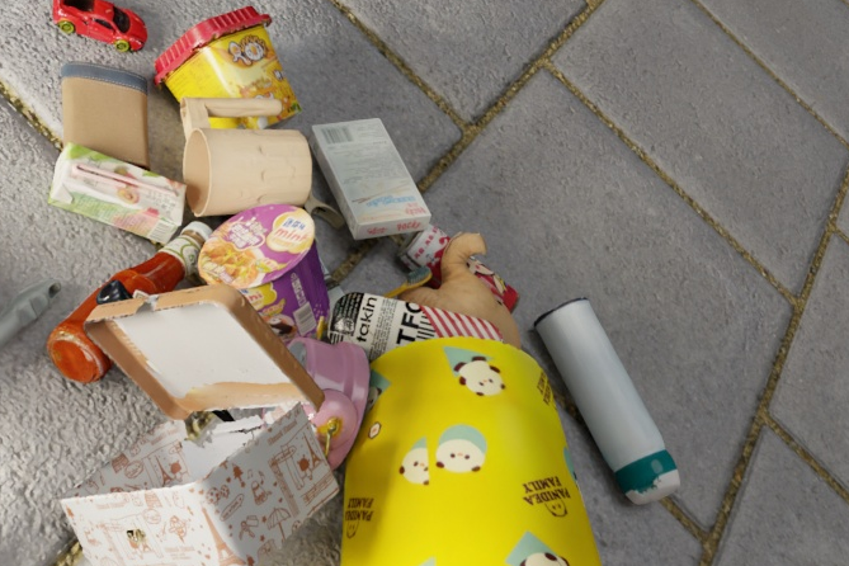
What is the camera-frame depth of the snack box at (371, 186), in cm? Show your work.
Edges: (341, 121), (395, 235)
True span across the view ≈ 13.6 cm
Apparent span = √((395 - 341)² + (235 - 121)²) = 126 px
Focal length ≈ 1160 px
Depth = focal length × true span / apparent span = 1160 × 13.6 / 126 = 125.2 cm
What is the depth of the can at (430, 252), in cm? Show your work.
Edges: (412, 233), (512, 312)
True span across the view ≈ 13.7 cm
Apparent span = √((512 - 412)² + (312 - 233)²) = 127 px
Depth = focal length × true span / apparent span = 1160 × 13.7 / 127 = 125.1 cm
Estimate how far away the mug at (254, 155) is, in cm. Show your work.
Edges: (181, 161), (312, 161)
True span across the view ≈ 12.6 cm
Apparent span = 312 - 181 = 131 px
Depth = focal length × true span / apparent span = 1160 × 12.6 / 131 = 111.6 cm
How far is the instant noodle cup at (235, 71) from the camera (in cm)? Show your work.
Edges: (156, 86), (274, 47)
True span across the view ≈ 12.9 cm
Apparent span = √((274 - 156)² + (86 - 47)²) = 124 px
Depth = focal length × true span / apparent span = 1160 × 12.9 / 124 = 120.7 cm
